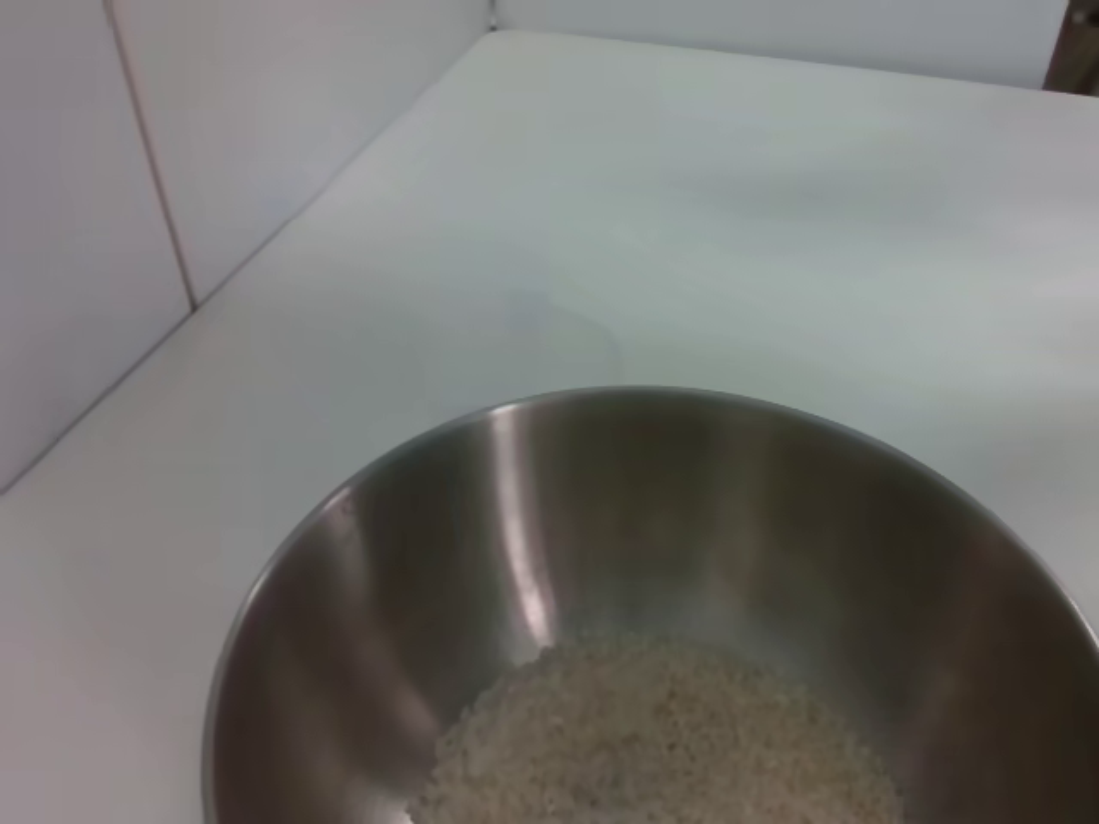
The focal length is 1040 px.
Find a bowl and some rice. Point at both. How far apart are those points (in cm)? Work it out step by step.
Bowl: at (651, 582), depth ~ 37.6 cm
Rice: at (661, 739), depth ~ 34.4 cm
Difference across the image ~ 4.6 cm
Depth difference = 37.6 - 34.4 = 3.2 cm
Total distance = sqrt(difference across the image**2 + depth difference**2) = sqrt(4.6**2 + 3.2**2) = 5.6 cm
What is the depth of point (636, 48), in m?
0.777
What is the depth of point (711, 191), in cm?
61.9
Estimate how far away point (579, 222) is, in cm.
59.7
